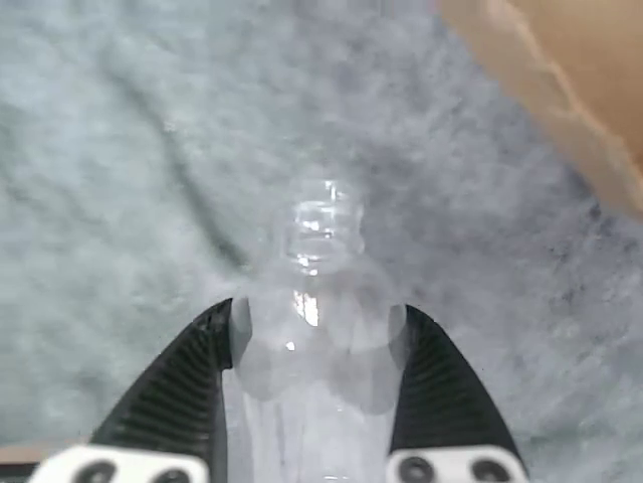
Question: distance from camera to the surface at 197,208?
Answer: 13.9 cm

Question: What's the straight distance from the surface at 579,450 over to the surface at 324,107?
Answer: 16.6 cm

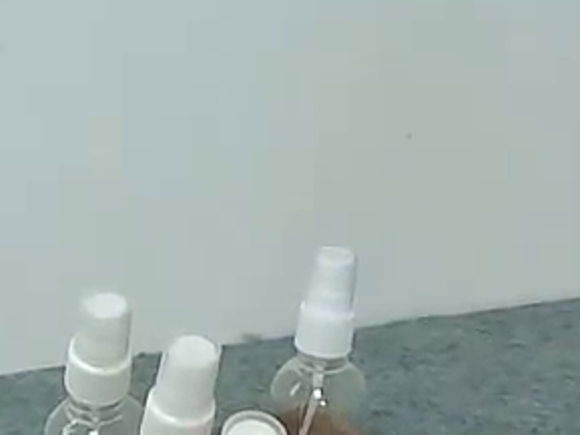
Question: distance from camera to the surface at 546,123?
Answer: 59.2 cm

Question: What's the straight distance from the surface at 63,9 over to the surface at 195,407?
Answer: 25.2 cm

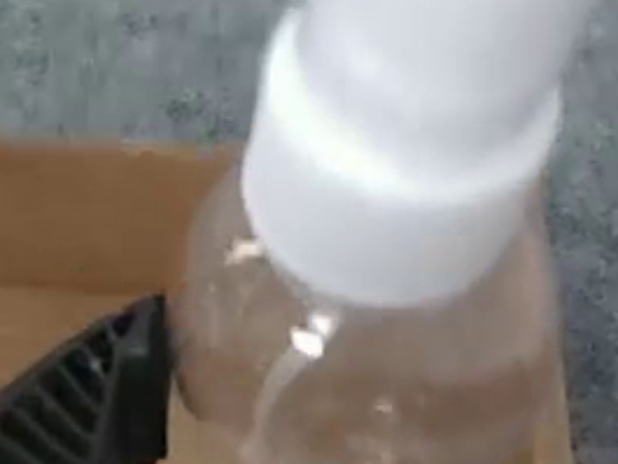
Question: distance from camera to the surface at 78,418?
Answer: 10.8 cm

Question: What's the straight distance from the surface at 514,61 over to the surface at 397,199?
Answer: 1.4 cm

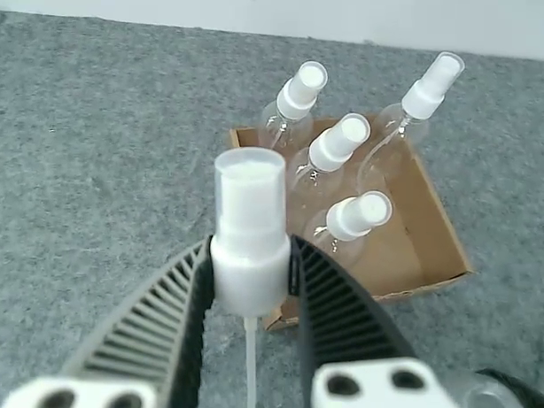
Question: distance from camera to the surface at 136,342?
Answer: 8.8 cm

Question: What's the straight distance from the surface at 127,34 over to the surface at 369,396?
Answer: 42.0 cm

